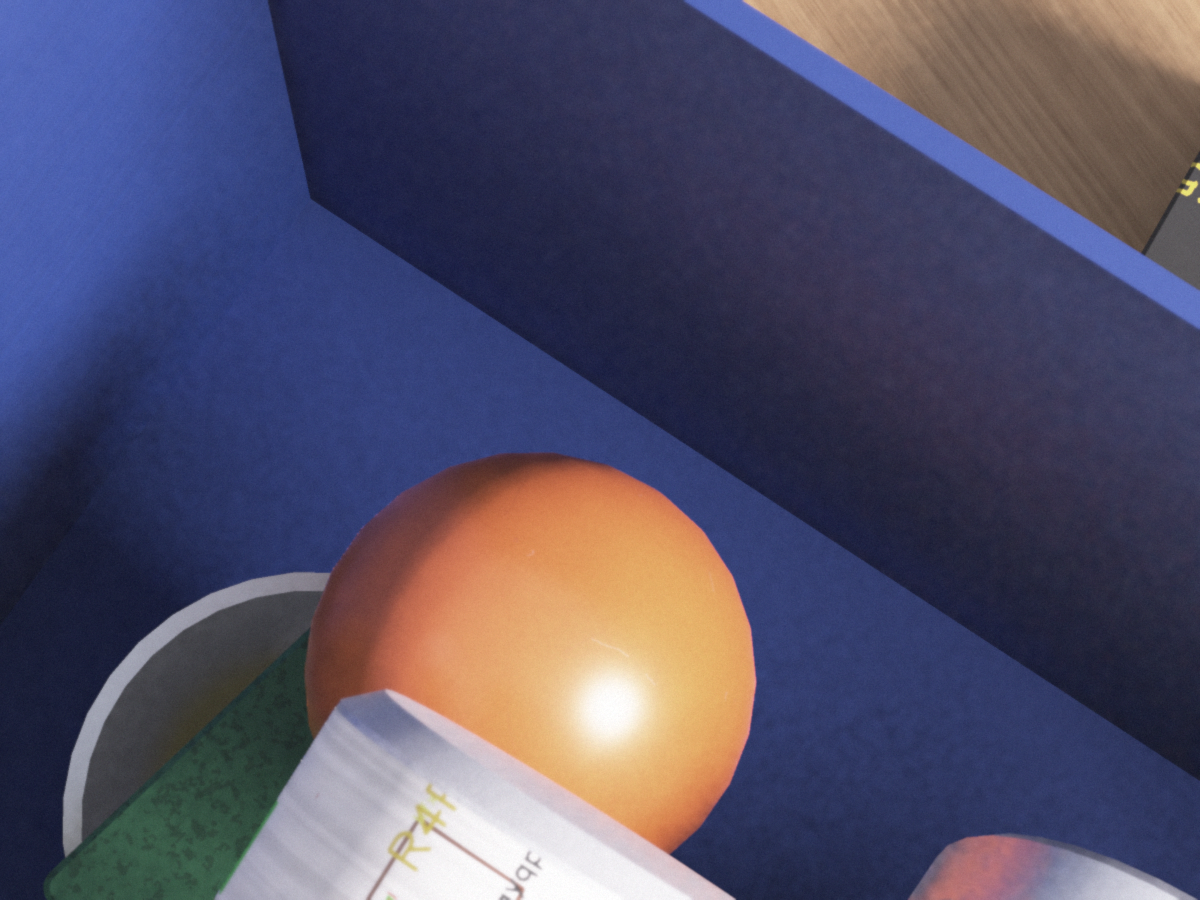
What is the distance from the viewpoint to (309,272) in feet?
2.388

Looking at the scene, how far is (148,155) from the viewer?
0.623 meters

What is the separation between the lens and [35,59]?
0.547 meters

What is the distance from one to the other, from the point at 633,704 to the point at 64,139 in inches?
4.56

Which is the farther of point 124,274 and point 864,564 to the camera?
point 864,564

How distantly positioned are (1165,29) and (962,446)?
16.0 cm

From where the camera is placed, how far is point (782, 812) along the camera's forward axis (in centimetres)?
70.4

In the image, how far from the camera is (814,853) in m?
0.703

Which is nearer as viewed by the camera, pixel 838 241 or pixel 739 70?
pixel 739 70

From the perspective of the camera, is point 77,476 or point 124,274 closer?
point 124,274

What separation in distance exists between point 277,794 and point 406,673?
62 mm

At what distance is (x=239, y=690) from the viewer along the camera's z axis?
67.1 cm

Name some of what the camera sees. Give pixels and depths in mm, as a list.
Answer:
- ball (551,632): 564 mm

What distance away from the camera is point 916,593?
0.712 meters

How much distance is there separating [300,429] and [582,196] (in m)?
0.119

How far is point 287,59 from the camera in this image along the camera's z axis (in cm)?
65.5

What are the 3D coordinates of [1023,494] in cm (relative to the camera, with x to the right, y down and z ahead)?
(6.5, 0.7, 61.5)

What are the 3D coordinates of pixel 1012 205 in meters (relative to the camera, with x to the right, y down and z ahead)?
(0.052, -0.031, 0.504)
